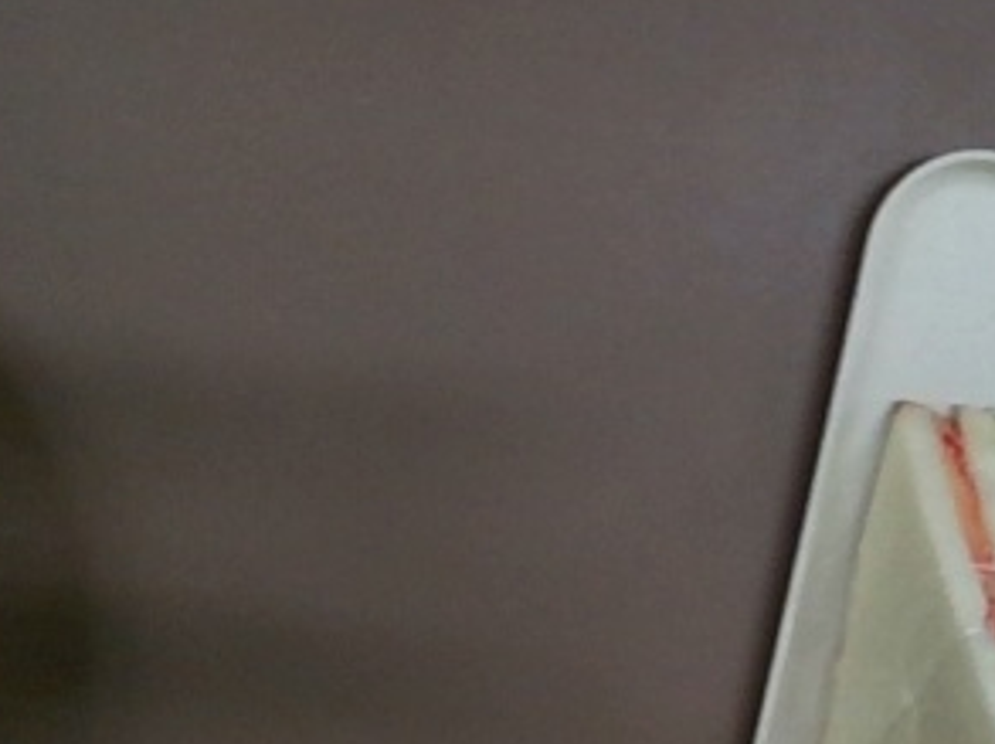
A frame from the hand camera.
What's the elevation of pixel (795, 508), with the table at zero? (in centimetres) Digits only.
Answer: 0.0
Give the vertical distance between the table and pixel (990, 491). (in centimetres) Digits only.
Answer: 2.3
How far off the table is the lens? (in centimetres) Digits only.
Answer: 41.4
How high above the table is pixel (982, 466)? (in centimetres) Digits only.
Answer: 1.6
